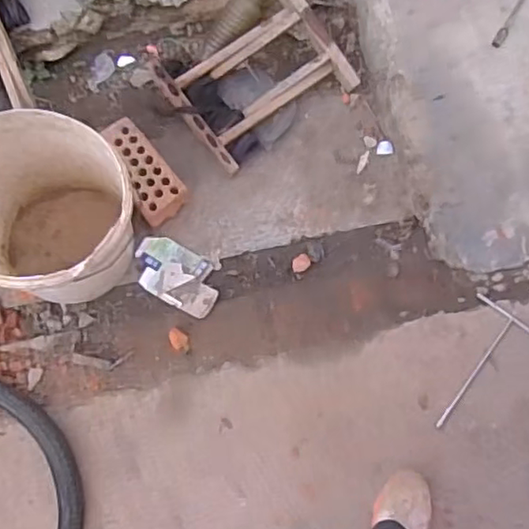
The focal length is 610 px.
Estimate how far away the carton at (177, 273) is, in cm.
140.6
